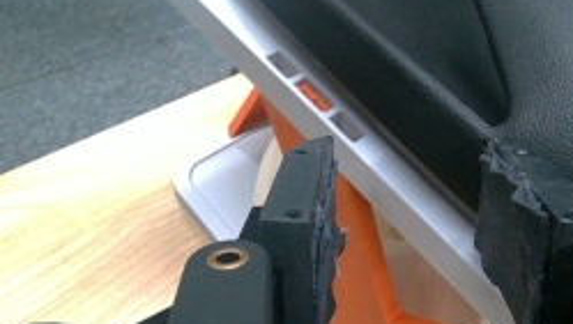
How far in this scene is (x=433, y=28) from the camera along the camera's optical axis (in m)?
0.137

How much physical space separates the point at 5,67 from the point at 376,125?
1.259 metres

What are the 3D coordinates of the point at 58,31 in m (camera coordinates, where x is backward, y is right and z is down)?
(-1.281, -0.534, -0.311)

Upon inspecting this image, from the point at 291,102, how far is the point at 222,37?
1.23 inches

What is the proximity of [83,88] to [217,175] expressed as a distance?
98.3 centimetres

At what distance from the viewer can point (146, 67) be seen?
4.087 feet

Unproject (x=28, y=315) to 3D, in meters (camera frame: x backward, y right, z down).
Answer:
(-0.267, -0.127, 0.077)

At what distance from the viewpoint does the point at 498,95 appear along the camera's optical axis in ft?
0.371

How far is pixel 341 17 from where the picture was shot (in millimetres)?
131

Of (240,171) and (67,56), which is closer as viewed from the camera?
(240,171)

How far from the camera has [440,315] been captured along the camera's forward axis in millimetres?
149

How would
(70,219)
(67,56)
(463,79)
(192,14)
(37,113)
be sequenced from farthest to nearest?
(67,56)
(37,113)
(70,219)
(192,14)
(463,79)

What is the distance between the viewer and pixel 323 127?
0.134 m

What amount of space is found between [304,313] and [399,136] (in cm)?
6.1

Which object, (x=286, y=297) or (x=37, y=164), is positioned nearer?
(x=286, y=297)

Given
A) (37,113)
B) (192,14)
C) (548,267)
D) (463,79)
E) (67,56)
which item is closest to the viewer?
(548,267)

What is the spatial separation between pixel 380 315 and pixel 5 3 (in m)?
1.412

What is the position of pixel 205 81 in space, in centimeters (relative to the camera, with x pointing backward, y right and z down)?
(-124.3, -18.7, -19.3)

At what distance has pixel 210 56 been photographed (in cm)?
128.9

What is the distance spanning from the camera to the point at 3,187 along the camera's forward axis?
0.306 m

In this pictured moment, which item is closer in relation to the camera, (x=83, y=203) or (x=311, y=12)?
(x=311, y=12)

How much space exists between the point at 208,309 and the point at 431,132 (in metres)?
0.065

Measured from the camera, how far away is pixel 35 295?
0.273 metres
